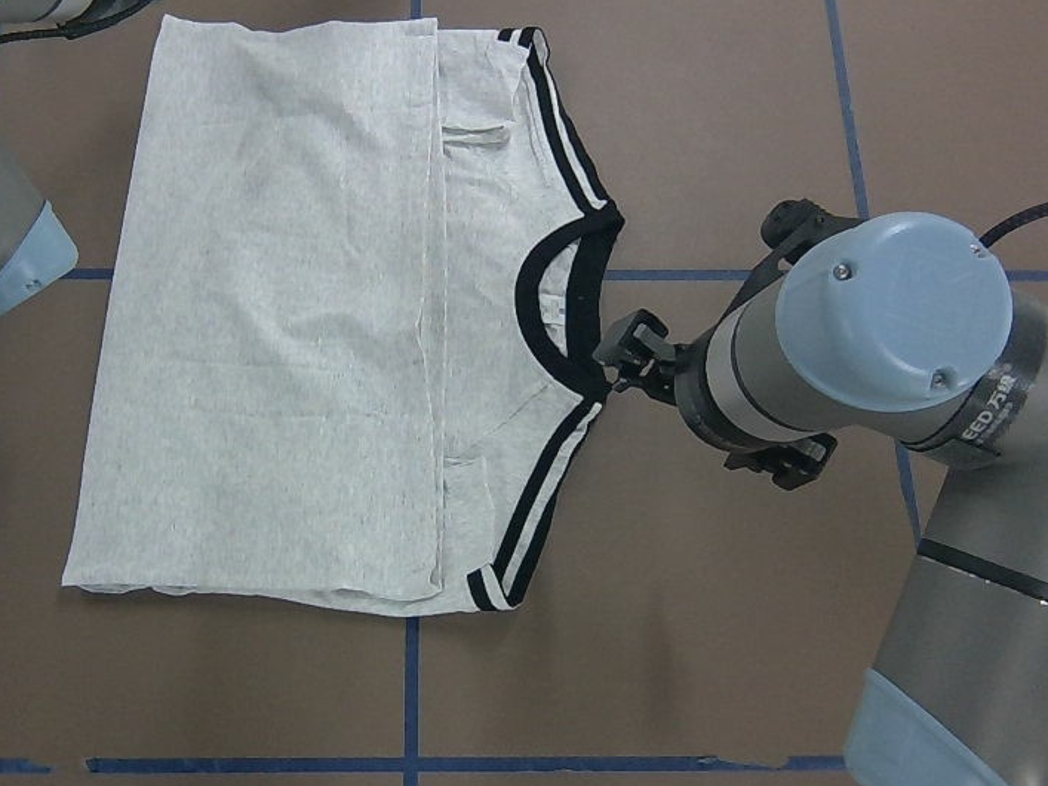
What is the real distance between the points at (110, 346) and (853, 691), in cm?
64.8
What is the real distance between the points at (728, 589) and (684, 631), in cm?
4.8
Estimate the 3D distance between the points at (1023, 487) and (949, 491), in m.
0.03
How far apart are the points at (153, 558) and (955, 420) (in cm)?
57.9
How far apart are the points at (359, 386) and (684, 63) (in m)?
0.45
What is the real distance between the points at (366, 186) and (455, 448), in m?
0.26
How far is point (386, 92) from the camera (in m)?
0.95
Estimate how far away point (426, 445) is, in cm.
82.9
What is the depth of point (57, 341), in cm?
86.9
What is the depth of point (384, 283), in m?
0.89
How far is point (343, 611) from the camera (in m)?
0.79
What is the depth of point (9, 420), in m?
0.85
